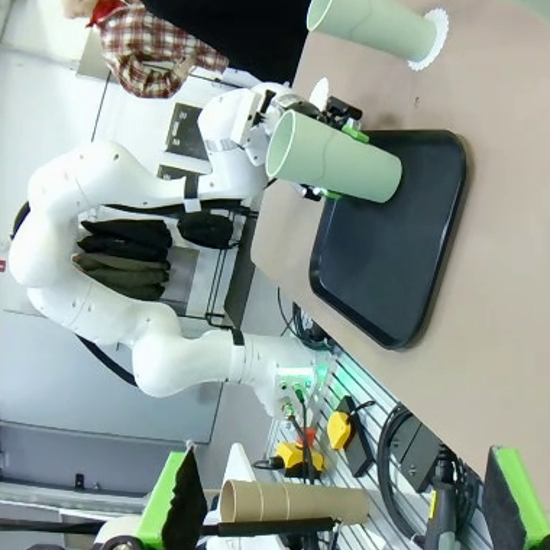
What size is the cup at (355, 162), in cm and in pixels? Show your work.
Real size ~ 17.3 cm
Edge pixels: (271, 141), (402, 174)
Apparent size = sqrt((402 - 271)**2 + (174 - 141)**2) = 135 px
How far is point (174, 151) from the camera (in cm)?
411.6
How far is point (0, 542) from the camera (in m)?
2.800
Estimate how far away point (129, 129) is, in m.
3.910
